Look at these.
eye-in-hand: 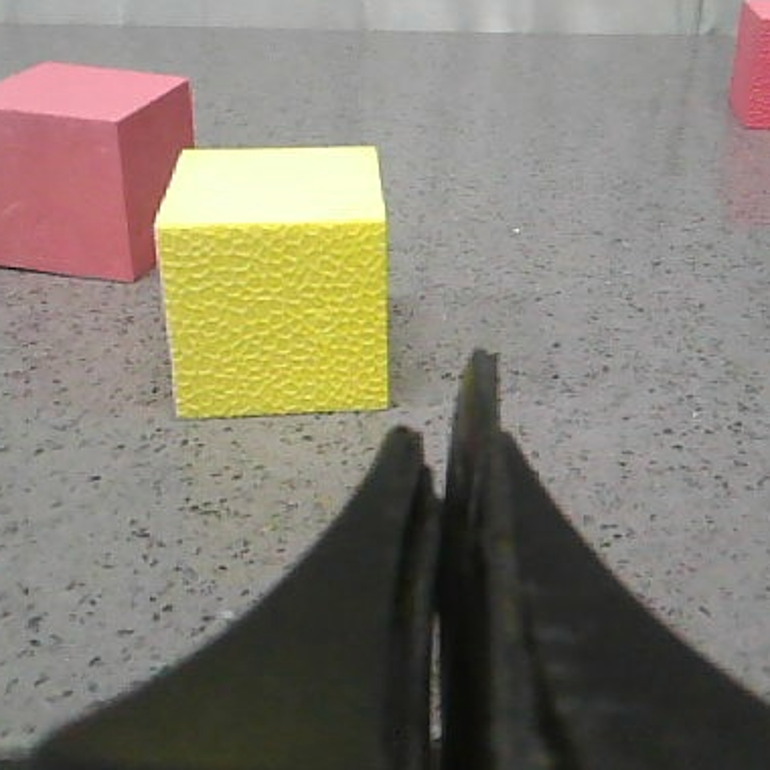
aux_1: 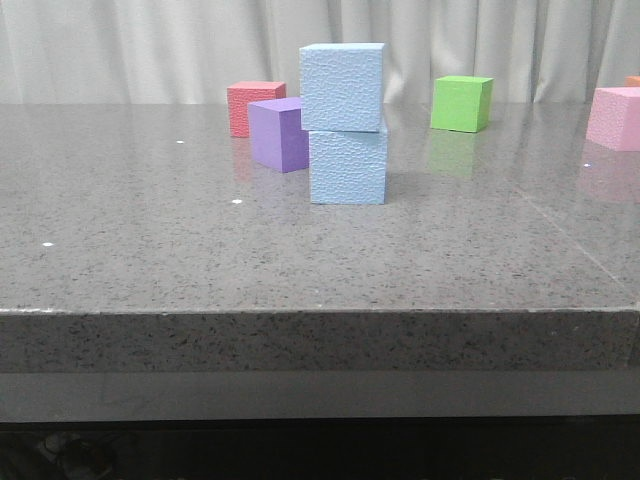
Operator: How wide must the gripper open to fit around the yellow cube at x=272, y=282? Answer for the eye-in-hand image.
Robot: 5.9 cm
